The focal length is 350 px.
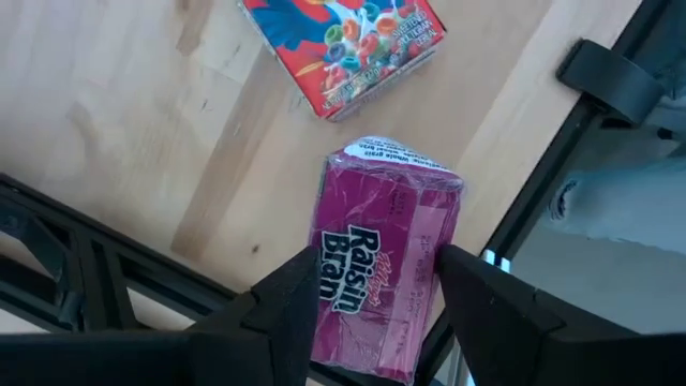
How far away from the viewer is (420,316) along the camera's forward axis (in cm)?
10.9

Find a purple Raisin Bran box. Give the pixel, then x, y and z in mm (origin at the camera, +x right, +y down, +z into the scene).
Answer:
(388, 204), at (12, 2, 101)

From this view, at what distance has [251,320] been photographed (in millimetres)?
62

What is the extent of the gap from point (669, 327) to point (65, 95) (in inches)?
51.85

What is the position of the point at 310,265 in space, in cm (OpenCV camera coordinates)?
(-0.9, 1.8, 9.0)

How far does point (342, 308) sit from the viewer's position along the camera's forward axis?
10.9cm

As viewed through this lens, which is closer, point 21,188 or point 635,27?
point 635,27

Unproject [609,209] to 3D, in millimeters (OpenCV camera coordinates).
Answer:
(431, 21, 562)

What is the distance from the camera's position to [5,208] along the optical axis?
0.727ft

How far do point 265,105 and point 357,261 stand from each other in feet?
0.478

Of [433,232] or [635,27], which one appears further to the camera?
[635,27]

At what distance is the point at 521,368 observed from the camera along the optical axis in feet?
0.211

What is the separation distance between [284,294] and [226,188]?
0.568 ft

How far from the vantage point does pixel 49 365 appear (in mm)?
36

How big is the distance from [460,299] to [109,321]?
0.597 feet

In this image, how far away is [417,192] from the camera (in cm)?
10.0

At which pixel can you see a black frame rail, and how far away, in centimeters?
[64,247], 20.7 centimeters

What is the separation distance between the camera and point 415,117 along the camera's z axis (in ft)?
0.697

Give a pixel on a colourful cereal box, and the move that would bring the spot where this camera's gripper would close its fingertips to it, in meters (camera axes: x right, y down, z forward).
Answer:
(343, 44), offset (-0.011, -0.092, 0.057)

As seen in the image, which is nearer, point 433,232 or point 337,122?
point 433,232
